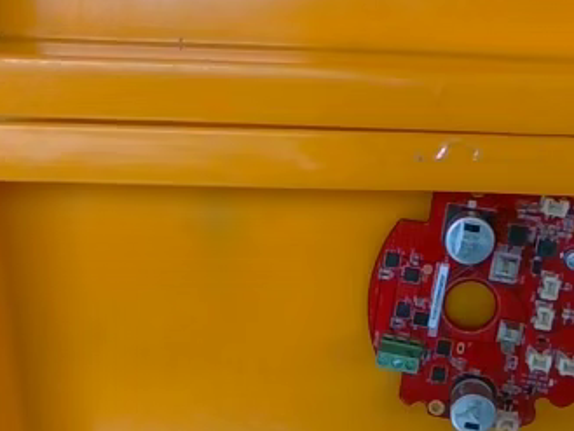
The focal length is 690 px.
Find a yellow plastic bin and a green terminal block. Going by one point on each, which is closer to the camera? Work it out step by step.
Yellow plastic bin: pixel (192, 70), depth: about 16.9 cm
Green terminal block: pixel (395, 355), depth: about 24.4 cm
Comparison: 16.9 < 24.4
Closer to the camera: yellow plastic bin
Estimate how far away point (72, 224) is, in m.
0.24
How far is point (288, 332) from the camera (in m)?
0.26
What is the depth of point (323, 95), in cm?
17.1
